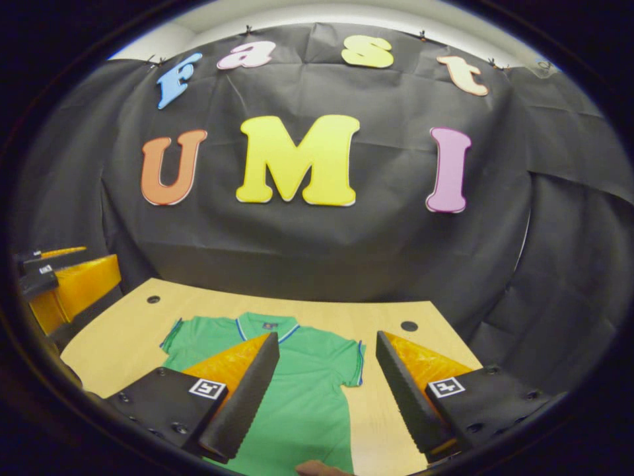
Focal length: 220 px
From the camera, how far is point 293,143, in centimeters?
56.8 cm
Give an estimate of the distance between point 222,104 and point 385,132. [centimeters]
56.0 cm
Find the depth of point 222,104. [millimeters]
541 mm
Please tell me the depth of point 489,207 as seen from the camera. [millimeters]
554 mm
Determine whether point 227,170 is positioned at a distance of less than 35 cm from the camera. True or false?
false
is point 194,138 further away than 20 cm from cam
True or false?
true
